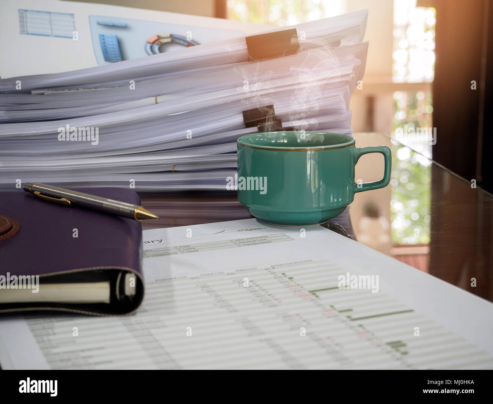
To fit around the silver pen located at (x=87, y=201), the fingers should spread 1 centimeter.
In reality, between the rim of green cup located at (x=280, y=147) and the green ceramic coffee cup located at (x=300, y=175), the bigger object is the green ceramic coffee cup.
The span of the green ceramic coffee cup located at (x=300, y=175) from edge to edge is 7 centimeters.
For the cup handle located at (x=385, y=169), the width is 3 centimeters.
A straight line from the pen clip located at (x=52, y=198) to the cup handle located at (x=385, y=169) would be 26 centimeters long.
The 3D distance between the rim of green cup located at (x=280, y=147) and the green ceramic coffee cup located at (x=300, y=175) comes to 3 centimeters.
